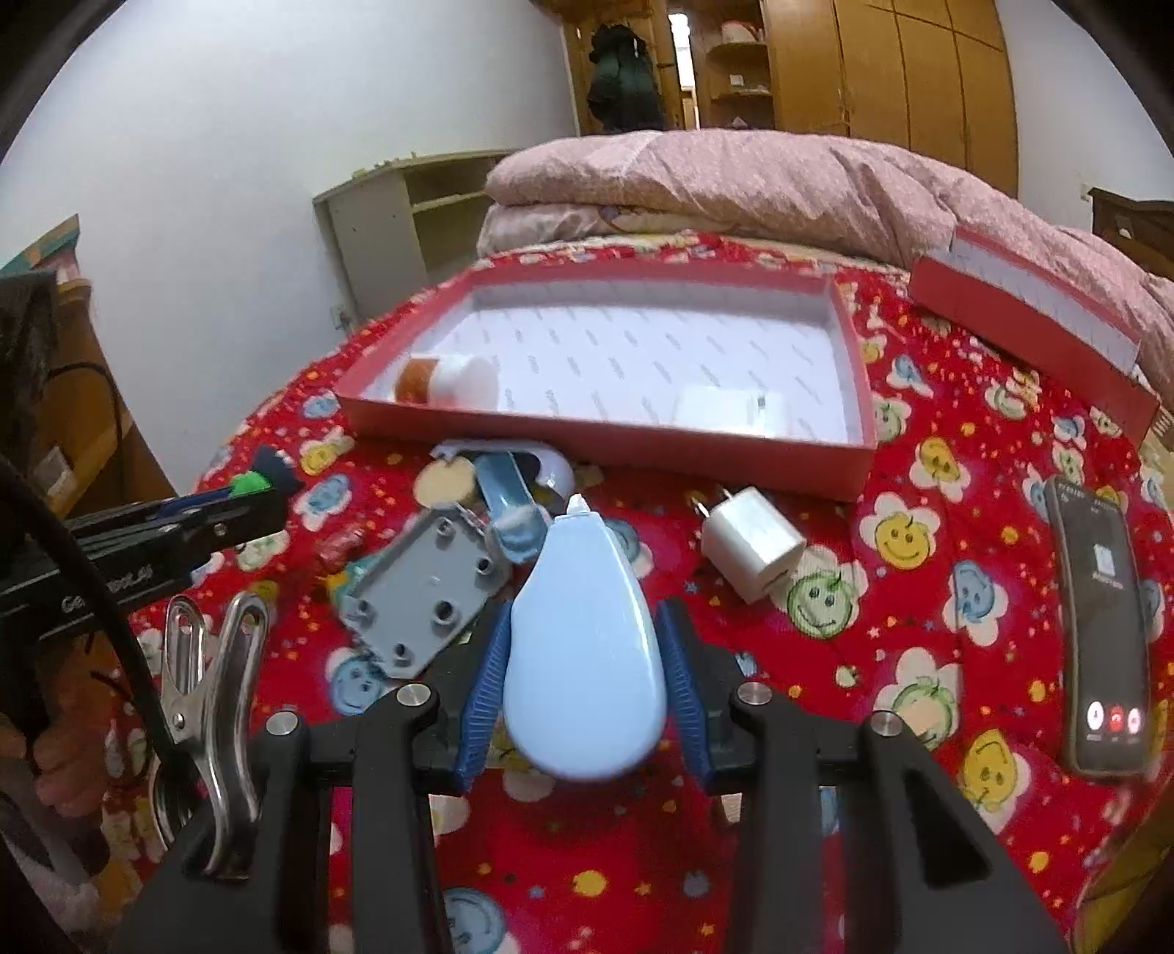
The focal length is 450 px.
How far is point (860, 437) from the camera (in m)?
0.17
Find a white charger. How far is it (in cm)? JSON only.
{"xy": [731, 408], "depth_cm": 18.6}
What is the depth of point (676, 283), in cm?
29.0
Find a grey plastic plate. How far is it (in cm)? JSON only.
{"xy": [434, 588], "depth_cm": 16.3}
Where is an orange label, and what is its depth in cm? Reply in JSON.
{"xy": [417, 381], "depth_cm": 21.1}
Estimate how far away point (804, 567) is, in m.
0.15
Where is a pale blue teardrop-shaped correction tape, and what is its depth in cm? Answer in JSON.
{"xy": [584, 661], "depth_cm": 9.6}
